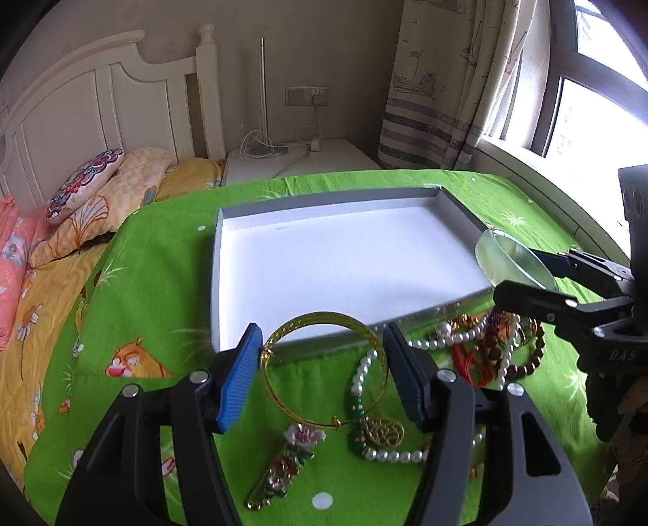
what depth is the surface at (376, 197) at 298 millimetres.
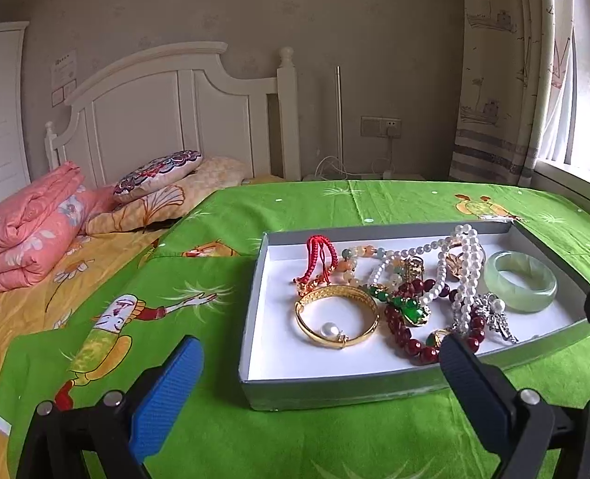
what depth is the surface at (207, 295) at 251 millimetres.
